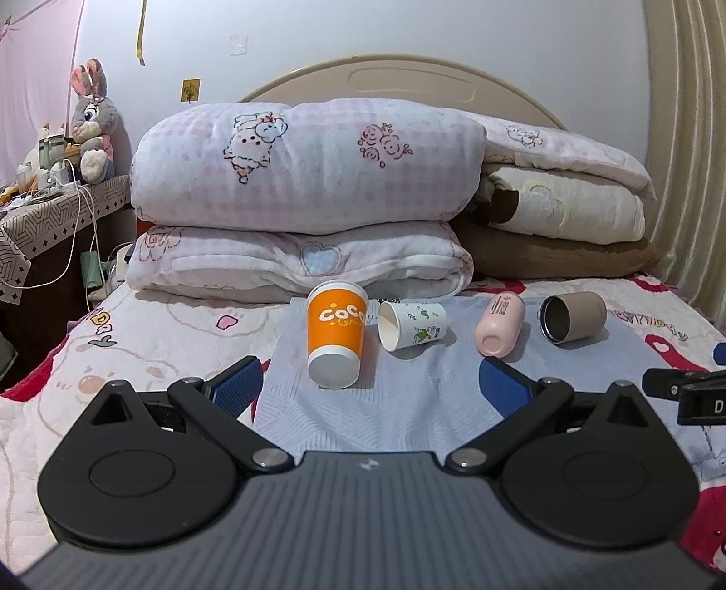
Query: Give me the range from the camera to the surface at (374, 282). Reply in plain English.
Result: The camera is 57.6 cm from the surface at (374, 282).
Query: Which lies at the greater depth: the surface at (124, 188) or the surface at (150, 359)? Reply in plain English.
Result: It's the surface at (124, 188).
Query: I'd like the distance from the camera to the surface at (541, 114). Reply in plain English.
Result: 94.9 cm from the camera.
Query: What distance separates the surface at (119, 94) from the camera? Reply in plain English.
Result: 92.9 cm.
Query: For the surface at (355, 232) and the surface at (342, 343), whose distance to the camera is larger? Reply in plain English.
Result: My answer is the surface at (355, 232).
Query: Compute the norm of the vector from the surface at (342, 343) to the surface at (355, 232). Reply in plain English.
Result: 25.0 cm or so.
